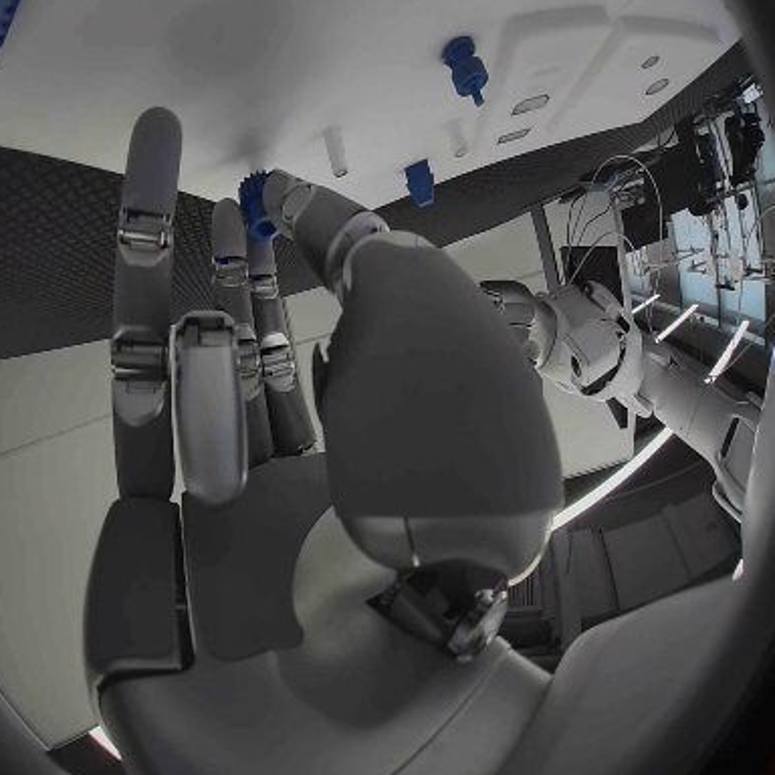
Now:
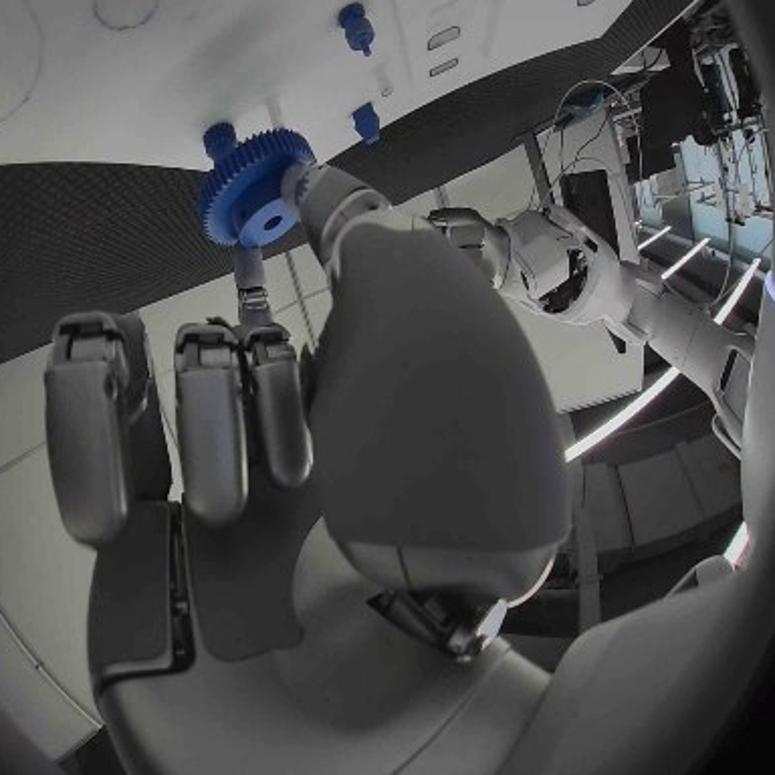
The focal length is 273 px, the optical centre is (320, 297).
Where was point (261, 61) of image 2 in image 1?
[342, 77]
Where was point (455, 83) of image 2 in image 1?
[511, 152]
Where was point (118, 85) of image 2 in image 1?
[135, 49]
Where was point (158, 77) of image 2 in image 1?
[199, 55]
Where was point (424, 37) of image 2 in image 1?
[516, 99]
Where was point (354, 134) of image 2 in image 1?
[403, 191]
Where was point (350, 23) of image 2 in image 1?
[462, 60]
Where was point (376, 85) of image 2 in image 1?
[448, 142]
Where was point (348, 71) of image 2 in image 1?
[425, 119]
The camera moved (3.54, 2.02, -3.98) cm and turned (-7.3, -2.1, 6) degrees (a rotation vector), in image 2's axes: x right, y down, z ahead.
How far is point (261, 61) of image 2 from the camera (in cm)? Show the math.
Same point in image 1: (342, 77)
Lens distortion: too large to triangulate
Depth ≈ 12.3 cm
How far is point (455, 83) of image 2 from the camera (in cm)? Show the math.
Same point in image 1: (511, 152)
Lens distortion: too large to triangulate
Depth ≈ 21.6 cm
